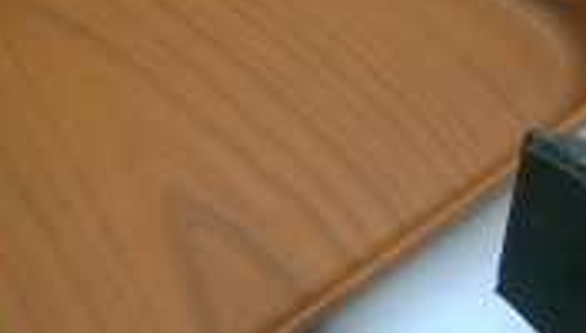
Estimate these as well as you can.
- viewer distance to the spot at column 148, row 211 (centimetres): 17.5
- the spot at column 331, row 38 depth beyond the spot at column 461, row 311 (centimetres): 4.5
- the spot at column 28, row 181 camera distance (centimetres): 18.2
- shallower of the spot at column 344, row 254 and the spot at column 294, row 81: spot at column 344, row 254
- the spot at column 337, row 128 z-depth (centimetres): 18.8
